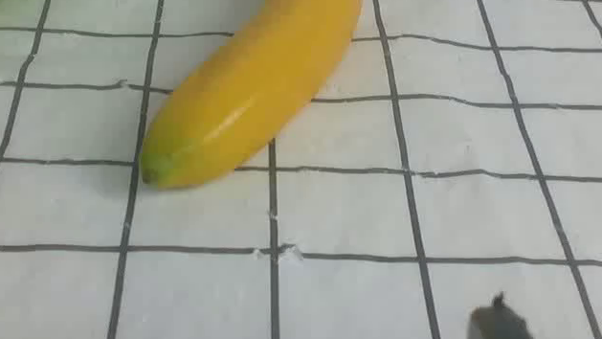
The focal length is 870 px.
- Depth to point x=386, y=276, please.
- 27.8 cm
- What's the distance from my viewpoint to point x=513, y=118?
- 34.0 cm
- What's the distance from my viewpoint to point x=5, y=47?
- 35.0 cm
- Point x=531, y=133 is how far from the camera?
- 33.4 cm
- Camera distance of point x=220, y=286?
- 27.0 cm
